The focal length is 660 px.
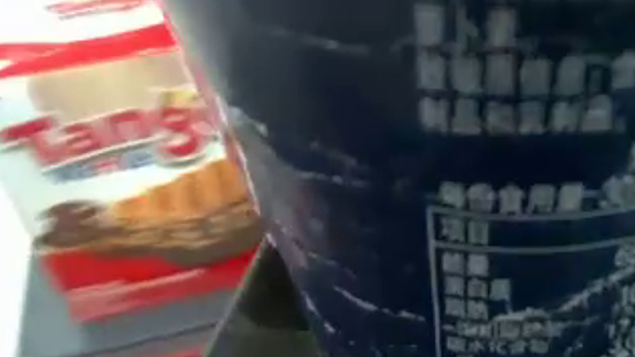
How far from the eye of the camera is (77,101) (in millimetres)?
226

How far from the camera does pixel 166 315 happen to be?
0.302 metres

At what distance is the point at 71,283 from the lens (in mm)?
281

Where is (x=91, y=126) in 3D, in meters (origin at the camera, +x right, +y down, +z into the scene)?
(-0.073, -0.017, 0.233)

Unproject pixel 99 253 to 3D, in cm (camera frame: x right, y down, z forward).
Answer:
(-8.2, 2.9, 27.2)

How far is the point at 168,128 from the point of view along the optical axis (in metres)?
0.240

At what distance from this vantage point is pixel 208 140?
0.249 meters

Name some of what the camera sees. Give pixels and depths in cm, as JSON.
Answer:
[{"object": "wafer box", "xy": [109, 172], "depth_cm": 24.7}]

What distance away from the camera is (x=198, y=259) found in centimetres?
28.9

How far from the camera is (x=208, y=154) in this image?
25.2 centimetres

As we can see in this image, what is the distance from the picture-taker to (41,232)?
0.849 ft
